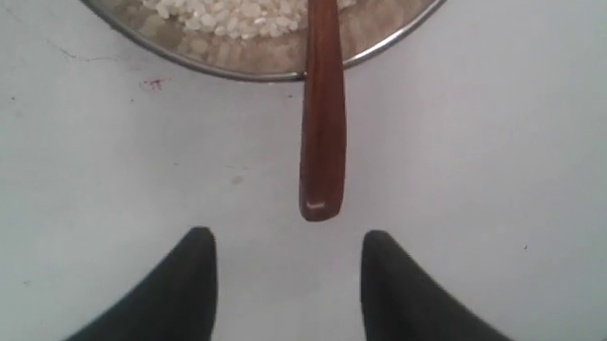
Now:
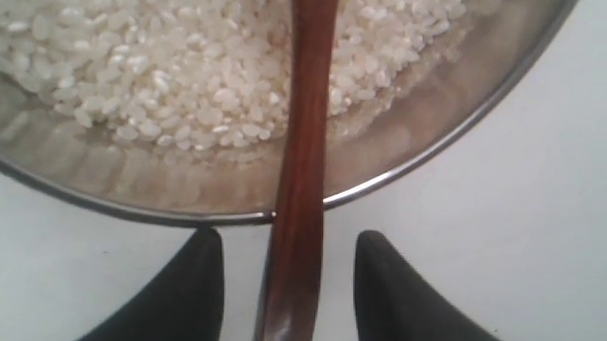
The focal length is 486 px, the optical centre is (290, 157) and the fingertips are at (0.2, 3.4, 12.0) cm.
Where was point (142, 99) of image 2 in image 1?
out of view
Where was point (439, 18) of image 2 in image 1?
out of view
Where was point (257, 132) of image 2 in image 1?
[287, 23]
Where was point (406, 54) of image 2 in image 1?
out of view
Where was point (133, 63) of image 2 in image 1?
out of view
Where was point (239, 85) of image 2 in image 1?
out of view
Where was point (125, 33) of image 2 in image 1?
out of view
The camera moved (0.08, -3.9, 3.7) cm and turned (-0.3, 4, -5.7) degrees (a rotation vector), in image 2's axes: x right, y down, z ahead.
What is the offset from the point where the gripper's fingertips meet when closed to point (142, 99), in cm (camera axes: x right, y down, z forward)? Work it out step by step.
In image 1: out of view, so can't triangulate
Depth ≈ 10.7 cm
Right of the camera = (x - centre x) · depth / focal length = (142 - 290) · 10.7 / 486 = -3.3 cm
Down from the camera = (y - centre y) · depth / focal length = (99 - 157) · 10.7 / 486 = -1.3 cm
Offset = (right, down, depth) - fingertips = (-3.3, -1.3, 10.7) - (0.2, 3.4, 12.0) = (-3.5, -4.7, -1.3) cm
If I closed now, would that point be between the fingertips? no
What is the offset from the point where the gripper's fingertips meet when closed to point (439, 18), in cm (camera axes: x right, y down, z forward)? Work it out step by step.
In image 1: out of view, so can't triangulate
Depth ≈ 12.4 cm
Right of the camera = (x - centre x) · depth / focal length = (439 - 290) · 12.4 / 486 = 3.8 cm
Down from the camera = (y - centre y) · depth / focal length = (18 - 157) · 12.4 / 486 = -3.5 cm
Offset = (right, down, depth) - fingertips = (3.8, -3.5, 12.4) - (0.2, 3.4, 12.0) = (3.6, -6.9, 0.4) cm
If I closed now, would that point be between the fingertips? no
